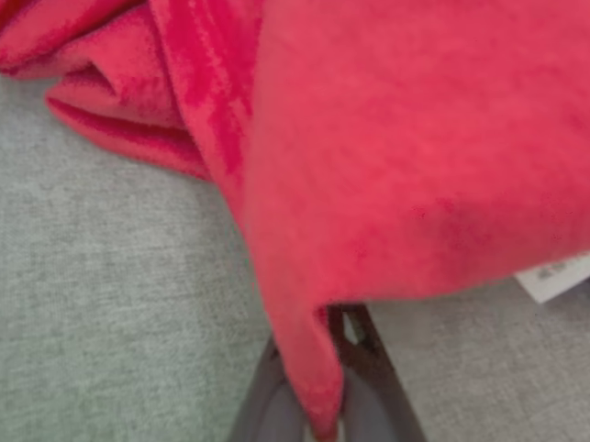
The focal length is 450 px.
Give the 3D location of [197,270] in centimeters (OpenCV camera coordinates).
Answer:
(-2.4, 1.3, 11.2)

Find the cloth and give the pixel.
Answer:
(461, 130)

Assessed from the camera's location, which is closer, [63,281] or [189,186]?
[63,281]

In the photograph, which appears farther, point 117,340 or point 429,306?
point 429,306

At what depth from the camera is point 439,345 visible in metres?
0.11

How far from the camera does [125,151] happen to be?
130 mm

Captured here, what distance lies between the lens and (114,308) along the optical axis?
0.10 m

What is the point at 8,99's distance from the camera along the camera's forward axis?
138 mm

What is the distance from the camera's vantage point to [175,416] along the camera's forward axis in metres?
0.09

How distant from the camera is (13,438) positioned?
0.270 ft

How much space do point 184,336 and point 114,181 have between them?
1.98 inches

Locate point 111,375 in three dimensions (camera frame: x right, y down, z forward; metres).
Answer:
(-0.038, 0.032, 0.093)

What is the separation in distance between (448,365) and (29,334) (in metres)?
0.10

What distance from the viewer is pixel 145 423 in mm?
89

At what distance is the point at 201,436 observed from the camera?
0.293 feet

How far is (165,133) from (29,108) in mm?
44

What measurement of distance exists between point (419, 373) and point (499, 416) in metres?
0.02
